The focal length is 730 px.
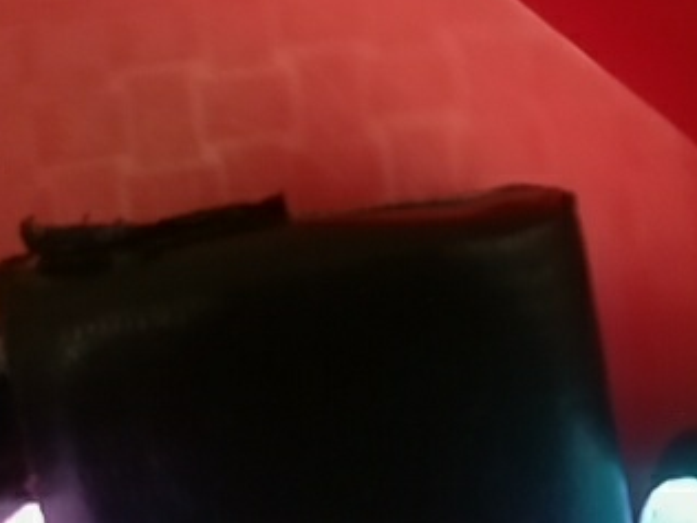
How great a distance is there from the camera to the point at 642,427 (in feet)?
0.33

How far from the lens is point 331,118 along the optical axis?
0.09 meters

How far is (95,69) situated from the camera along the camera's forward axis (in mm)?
91

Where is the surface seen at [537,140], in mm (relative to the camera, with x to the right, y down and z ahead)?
(25, -16, 97)

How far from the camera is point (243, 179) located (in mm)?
93

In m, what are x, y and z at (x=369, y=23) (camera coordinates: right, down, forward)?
(0.003, -0.031, 0.093)

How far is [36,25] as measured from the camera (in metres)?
0.09

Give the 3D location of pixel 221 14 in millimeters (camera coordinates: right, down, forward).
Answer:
(-16, -32, 92)

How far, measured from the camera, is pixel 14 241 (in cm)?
9.1

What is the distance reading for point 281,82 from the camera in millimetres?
93

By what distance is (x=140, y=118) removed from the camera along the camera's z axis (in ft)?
0.30

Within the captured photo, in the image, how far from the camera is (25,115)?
9.0 centimetres
